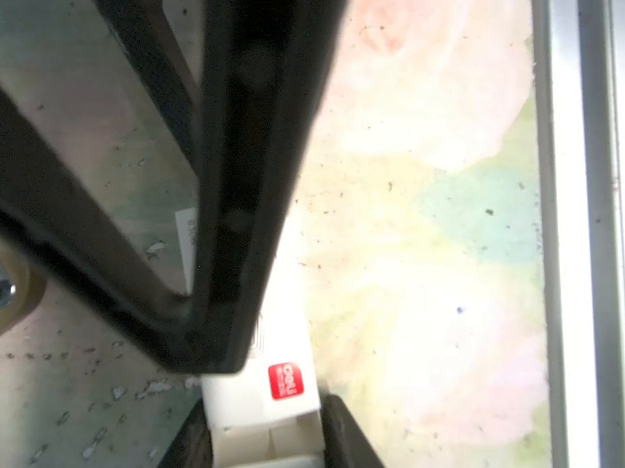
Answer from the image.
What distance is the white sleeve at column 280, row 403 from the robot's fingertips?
1.6 centimetres

